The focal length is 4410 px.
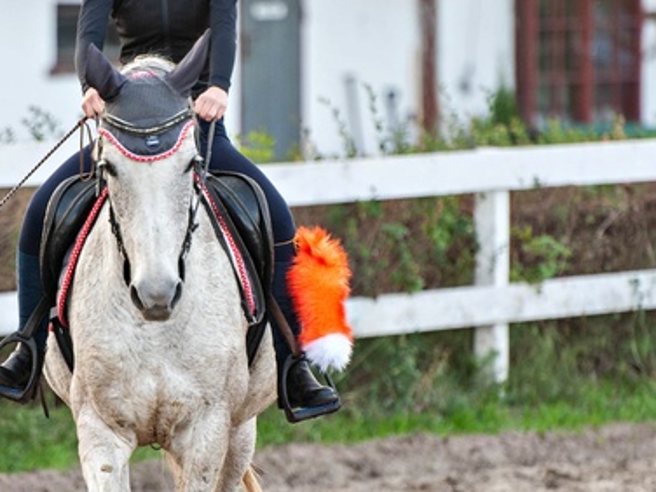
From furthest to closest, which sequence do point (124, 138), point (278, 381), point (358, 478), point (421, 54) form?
point (421, 54)
point (358, 478)
point (278, 381)
point (124, 138)

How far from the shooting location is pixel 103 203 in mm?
12362

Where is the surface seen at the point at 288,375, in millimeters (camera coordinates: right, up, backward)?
(-121, -401, -13594)

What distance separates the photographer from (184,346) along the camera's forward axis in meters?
12.2

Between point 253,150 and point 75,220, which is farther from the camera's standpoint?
point 253,150

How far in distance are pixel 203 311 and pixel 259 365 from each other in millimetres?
1198

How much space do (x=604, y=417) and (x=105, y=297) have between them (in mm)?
9332

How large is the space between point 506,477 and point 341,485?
75 centimetres

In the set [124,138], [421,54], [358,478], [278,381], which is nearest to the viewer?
[124,138]

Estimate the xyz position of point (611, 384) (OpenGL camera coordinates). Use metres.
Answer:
(1.42, -0.69, -22.13)

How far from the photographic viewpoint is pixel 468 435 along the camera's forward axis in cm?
2057

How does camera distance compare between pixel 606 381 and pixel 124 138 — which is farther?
pixel 606 381

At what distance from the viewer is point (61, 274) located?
1292 centimetres

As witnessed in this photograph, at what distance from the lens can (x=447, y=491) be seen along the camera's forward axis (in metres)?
19.0

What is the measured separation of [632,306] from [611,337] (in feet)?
1.74

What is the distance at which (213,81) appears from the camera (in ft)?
41.3

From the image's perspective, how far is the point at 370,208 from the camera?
2113cm

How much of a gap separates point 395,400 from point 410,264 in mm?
670

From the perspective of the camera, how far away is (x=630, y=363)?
22.7m

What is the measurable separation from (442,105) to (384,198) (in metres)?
23.8

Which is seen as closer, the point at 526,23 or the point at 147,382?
the point at 147,382

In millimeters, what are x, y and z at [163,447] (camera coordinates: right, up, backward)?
(-476, -582, -12722)

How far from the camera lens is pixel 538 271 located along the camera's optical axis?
2165 centimetres
